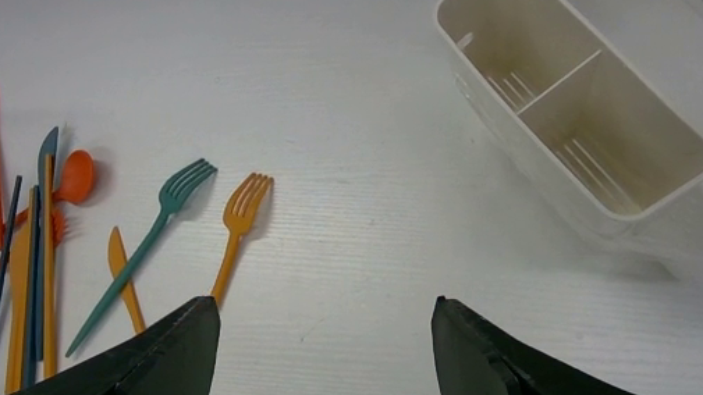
Would moving the gripper ahead by 9 cm leave its fingertips short of the teal fork at pixel <177, 189>?
A. No
B. Yes
B
If the robot moves its gripper to the left, does the gripper head away from the orange spoon at pixel <78, 178>?
A. Yes
B. No
B
Tell me which way the teal fork at pixel <177, 189> should move sideways to be centred in the frame.
A. right
B. left
A
Move the teal utensil at pixel <50, 145>, not the camera: which way, horizontally, gets it centred in the image?
A. right
B. left
A
Will the fingertips go beyond the orange spoon at pixel <78, 178> if the gripper is pushed forward 45 cm?
A. Yes
B. No
A
